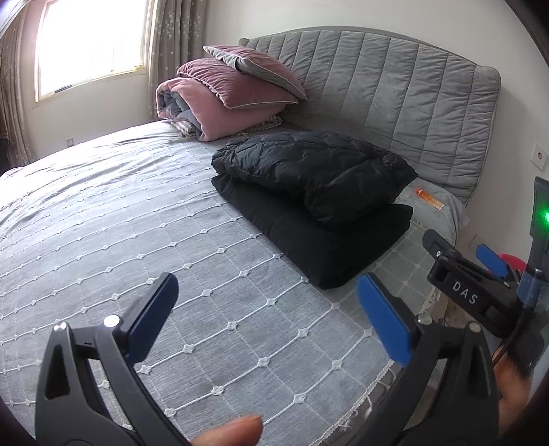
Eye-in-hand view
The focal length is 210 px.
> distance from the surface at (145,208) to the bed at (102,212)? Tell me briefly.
The distance separating the surface at (145,208) and the bed at (102,212) is roughly 13.6 centimeters.
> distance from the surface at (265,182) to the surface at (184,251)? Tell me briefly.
The distance separating the surface at (265,182) and the surface at (184,251) is roughly 19.4 centimeters.
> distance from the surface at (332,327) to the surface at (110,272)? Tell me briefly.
The distance separating the surface at (332,327) and the surface at (110,272) is roughly 38.8 centimeters.
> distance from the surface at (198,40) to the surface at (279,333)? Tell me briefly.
The distance separating the surface at (198,40) and the surface at (279,333) is roughly 270.5 centimeters.
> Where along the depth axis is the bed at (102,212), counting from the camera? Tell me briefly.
The camera sees the bed at (102,212) at a depth of 42.6 centimeters.
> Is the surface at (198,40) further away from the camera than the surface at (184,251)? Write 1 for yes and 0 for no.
1
